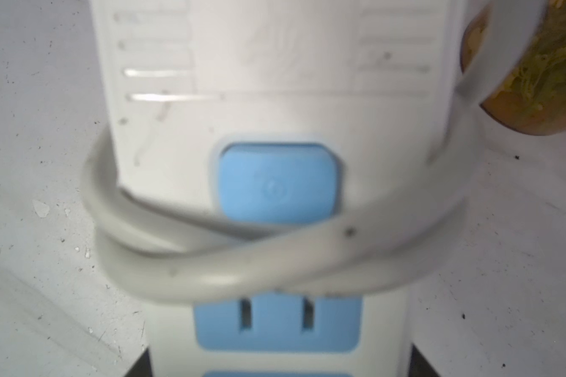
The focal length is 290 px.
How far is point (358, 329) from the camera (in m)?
0.060
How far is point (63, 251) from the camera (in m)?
0.247
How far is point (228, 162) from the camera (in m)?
0.051
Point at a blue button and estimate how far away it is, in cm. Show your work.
Pixel: (277, 185)
Edges: (217, 183), (338, 183)
Apparent size = 338 - 217 = 121 px
Actual size: about 2.2 cm
Distance = focal length * actual size / apparent size = 290 * 2.2 / 121 = 5.3 cm
